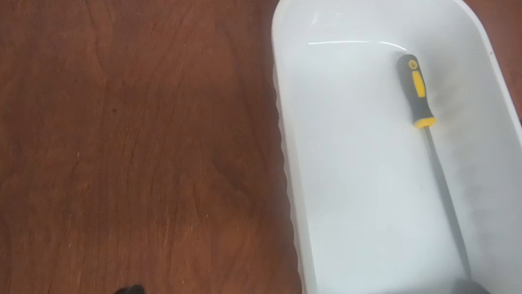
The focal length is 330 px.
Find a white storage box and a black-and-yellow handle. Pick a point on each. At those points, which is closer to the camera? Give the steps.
White storage box: pixel (375, 246), depth ≈ 24.1 cm
Black-and-yellow handle: pixel (407, 64), depth ≈ 29.4 cm
Depths: 24.1 < 29.4
Closer to the camera: white storage box
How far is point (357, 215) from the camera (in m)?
0.245
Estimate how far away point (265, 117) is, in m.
0.254
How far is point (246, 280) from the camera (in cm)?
21.5
